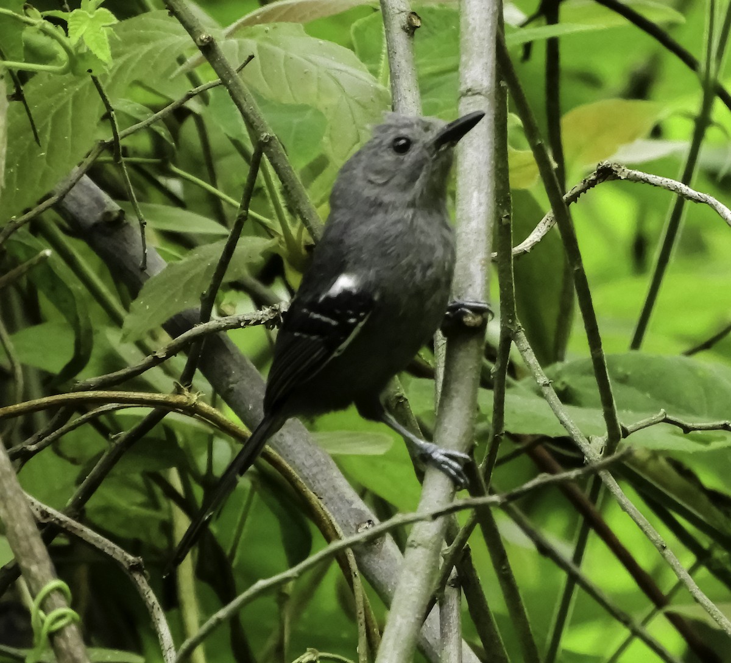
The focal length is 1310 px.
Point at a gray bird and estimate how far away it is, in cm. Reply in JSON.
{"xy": [367, 294], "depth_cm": 34.3}
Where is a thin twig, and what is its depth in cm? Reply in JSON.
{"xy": [567, 245], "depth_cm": 28.1}
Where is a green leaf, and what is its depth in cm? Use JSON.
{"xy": [312, 81], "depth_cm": 32.1}
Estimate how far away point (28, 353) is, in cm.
37.6
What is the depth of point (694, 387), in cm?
36.8
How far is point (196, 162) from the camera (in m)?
0.433
